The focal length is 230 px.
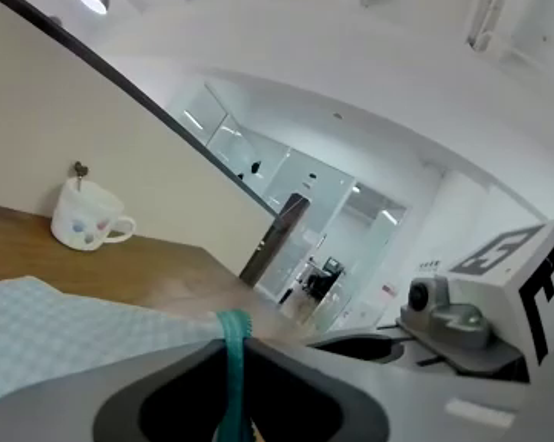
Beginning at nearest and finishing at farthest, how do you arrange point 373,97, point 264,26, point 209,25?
point 373,97 → point 264,26 → point 209,25

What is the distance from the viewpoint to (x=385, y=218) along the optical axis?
12.034 ft

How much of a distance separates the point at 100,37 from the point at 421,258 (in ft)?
19.22

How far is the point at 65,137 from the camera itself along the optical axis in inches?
10.00

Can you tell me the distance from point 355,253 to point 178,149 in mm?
3851

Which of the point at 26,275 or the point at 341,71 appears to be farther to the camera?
the point at 341,71

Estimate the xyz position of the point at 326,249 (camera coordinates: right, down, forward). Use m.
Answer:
(0.857, 0.489, 4.030)

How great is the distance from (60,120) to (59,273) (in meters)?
0.23

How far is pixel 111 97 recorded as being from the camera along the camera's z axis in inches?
11.47

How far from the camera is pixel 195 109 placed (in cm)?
342.3

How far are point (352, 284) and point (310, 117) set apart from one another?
2.87 meters

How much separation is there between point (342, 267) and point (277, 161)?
7.042 feet

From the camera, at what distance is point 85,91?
249 mm

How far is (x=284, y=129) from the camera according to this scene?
13.261 ft

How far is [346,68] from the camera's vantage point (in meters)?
1.97

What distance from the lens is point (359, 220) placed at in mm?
3998

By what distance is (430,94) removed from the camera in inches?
68.04

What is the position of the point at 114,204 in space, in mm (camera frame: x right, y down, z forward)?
(-267, -29, 325)

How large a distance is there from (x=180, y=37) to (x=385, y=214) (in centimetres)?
417.1

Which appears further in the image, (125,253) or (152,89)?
(152,89)

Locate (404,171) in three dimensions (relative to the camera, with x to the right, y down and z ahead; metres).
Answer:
(1.955, -0.757, 3.390)

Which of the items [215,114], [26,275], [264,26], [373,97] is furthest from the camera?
[215,114]

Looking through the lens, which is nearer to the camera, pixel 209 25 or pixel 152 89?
pixel 209 25
